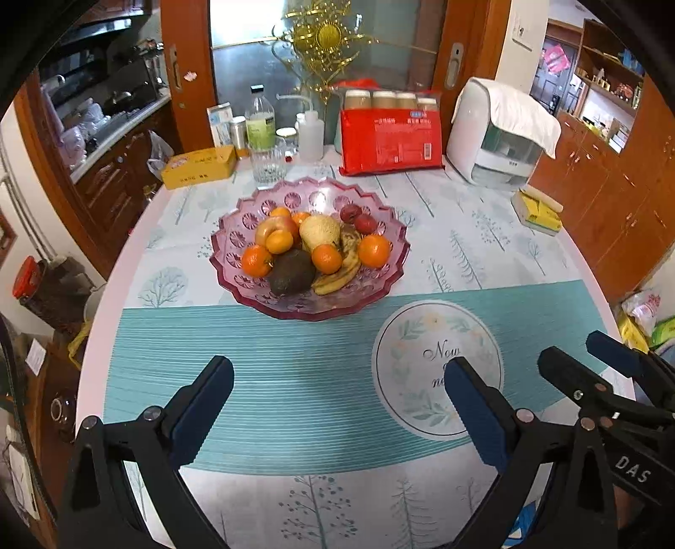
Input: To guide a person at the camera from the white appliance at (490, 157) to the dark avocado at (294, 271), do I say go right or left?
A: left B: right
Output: A
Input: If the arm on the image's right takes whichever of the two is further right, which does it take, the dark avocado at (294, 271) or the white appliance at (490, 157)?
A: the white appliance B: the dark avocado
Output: A
